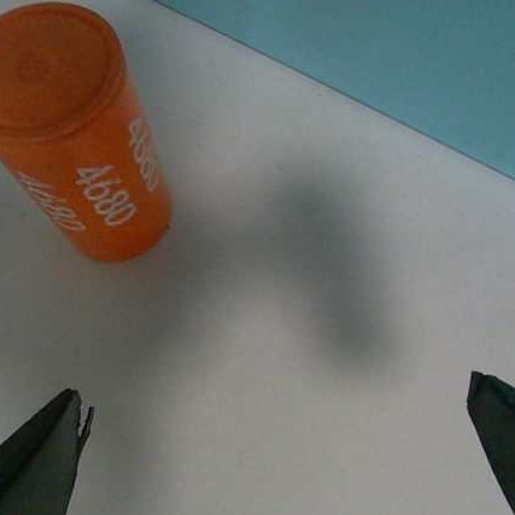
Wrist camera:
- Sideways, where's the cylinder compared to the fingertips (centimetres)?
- left 4.6 centimetres
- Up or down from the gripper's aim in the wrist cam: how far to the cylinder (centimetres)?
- up 4.4 centimetres
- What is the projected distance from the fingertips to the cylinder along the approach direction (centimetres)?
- roughly 4.6 centimetres
